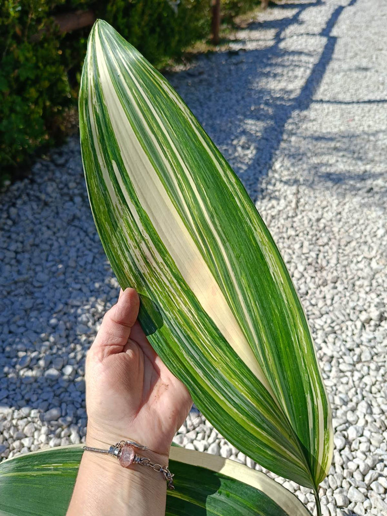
What is the distance between the camera and the silver chain near (136, 459)? No need to be exact. Answer: 17 inches
